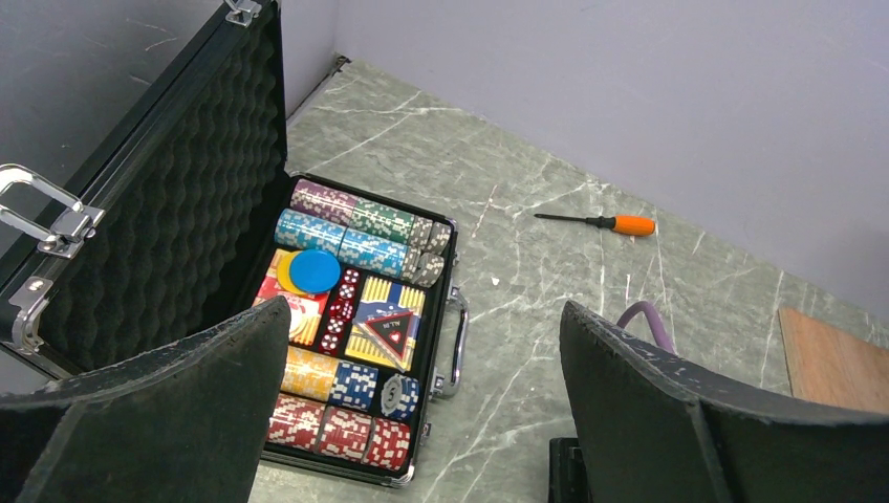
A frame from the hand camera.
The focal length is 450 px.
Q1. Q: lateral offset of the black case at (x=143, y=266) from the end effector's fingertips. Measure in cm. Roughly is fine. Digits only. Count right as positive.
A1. -18

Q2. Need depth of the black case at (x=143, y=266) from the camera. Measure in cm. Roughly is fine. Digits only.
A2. 28

